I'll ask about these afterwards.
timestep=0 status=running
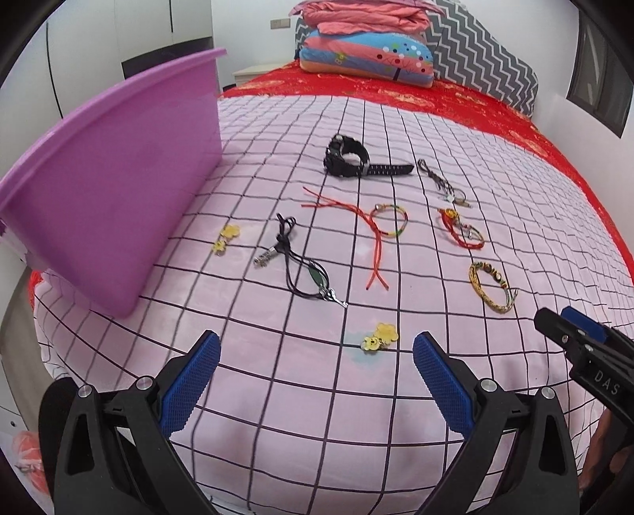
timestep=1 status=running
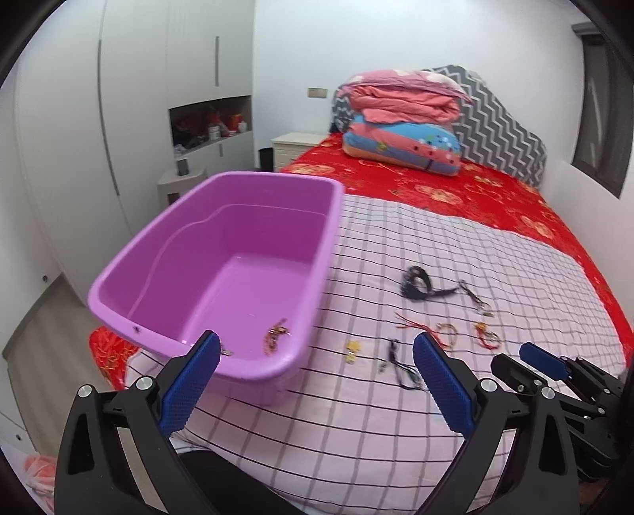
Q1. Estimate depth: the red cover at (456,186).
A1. 103.9 centimeters

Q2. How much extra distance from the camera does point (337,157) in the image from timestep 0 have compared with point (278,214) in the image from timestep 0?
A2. 4.5 centimeters

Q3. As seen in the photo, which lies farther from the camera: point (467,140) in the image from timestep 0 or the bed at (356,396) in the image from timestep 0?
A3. point (467,140) in the image from timestep 0

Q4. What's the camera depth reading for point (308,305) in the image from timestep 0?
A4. 20.5 centimeters

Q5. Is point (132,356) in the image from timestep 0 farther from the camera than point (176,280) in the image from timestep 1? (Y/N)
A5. N

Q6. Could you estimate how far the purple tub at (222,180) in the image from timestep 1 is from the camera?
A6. 42.0 centimeters

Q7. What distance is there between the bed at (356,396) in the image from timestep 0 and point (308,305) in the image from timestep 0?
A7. 8.6 centimeters

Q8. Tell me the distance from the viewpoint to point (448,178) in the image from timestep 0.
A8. 34.0 centimeters

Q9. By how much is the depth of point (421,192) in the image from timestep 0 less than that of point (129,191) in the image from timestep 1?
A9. 78.2 centimeters

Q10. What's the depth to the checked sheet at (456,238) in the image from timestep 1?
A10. 64.1 centimeters

